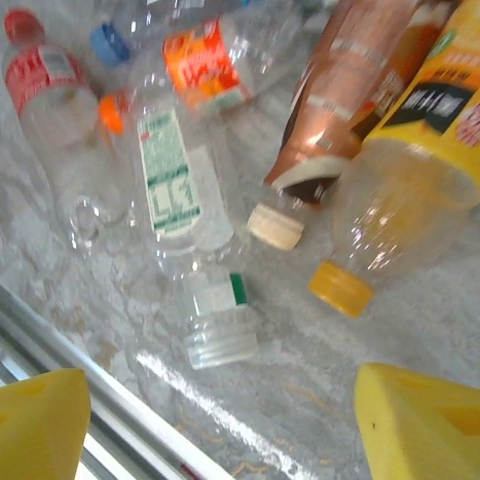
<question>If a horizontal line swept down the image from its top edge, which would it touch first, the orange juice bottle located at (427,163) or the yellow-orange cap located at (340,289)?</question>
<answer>the orange juice bottle</answer>
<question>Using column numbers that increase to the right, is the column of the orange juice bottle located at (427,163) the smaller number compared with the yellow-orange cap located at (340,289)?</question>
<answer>no</answer>
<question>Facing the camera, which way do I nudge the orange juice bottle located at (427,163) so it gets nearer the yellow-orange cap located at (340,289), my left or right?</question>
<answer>right</answer>
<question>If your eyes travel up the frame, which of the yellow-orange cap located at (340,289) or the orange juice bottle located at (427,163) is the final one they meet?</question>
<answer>the orange juice bottle</answer>
